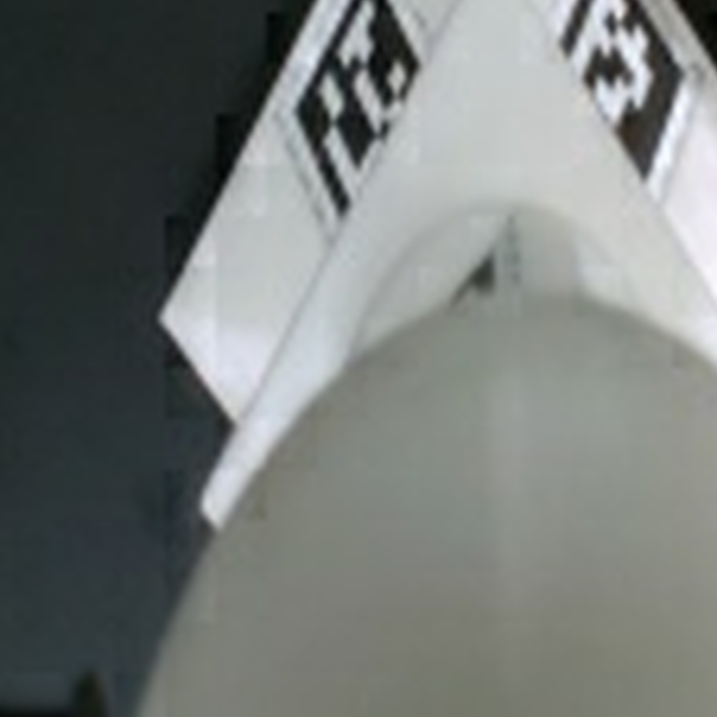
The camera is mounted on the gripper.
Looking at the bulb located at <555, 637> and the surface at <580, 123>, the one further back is the surface at <580, 123>.
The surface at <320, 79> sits 6.5 in from the camera.
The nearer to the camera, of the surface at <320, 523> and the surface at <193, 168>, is the surface at <320, 523>.
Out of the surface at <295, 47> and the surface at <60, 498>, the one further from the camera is the surface at <60, 498>.
